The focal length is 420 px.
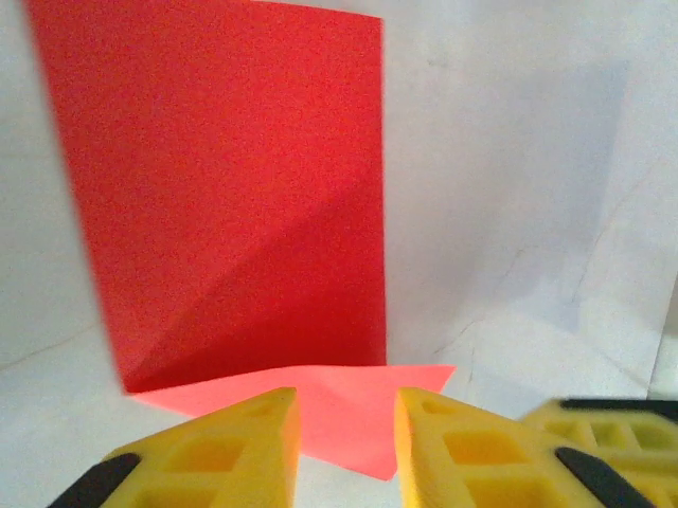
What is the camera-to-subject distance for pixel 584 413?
0.132m

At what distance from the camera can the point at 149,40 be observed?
9.9cm

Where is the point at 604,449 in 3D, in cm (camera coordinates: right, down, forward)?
(7.8, 5.7, 12.1)

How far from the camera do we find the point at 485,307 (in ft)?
0.746

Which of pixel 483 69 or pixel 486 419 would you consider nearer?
pixel 486 419

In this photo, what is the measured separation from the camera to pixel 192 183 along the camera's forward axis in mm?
113

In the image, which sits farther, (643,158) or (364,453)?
(643,158)

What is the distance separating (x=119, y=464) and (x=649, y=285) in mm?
525

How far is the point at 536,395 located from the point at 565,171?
161 millimetres

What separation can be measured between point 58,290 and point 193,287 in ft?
0.107

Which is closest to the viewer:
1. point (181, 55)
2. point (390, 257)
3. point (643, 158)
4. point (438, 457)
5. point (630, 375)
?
point (438, 457)

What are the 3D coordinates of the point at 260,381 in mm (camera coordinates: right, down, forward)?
(-27, 43, 141)

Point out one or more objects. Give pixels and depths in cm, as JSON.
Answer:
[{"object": "paper", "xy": [229, 191], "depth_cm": 12.0}]

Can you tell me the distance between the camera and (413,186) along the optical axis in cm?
17.0

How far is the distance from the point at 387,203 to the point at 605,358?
0.349 meters

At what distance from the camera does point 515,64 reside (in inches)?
7.75

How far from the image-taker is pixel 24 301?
0.311 feet

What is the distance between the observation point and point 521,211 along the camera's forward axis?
230mm
